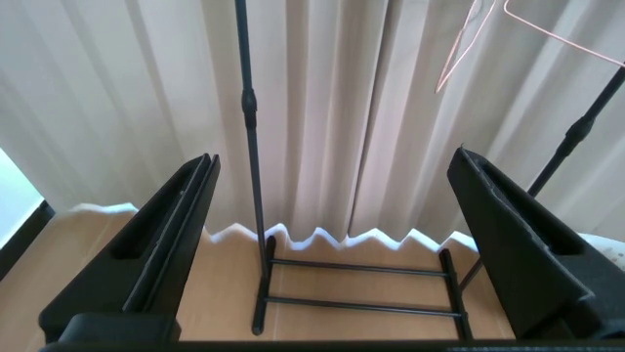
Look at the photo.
Determine whether point (323,113) is positioned at a distance of less than 460 mm from the camera. Return a boolean.
Answer: false
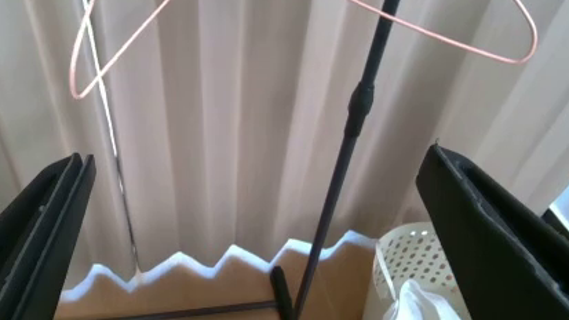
Determine whether point (339,106) is positioned at a distance of less than 580 mm from the camera. Return a boolean.
Answer: false
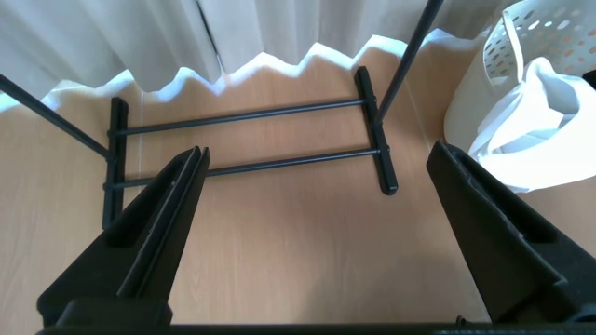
Determine whether point (277,19) is positioned at a distance of less than 330 mm from the camera. Return a boolean.
Answer: false
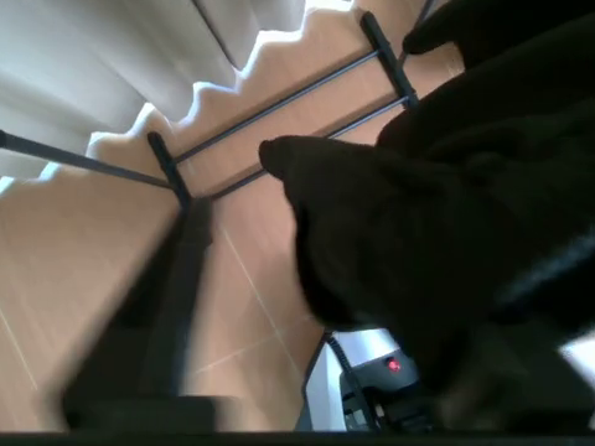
Determine whether point (334,415) is positioned at a distance of less than 600 mm from the camera. Return a boolean.
Answer: false
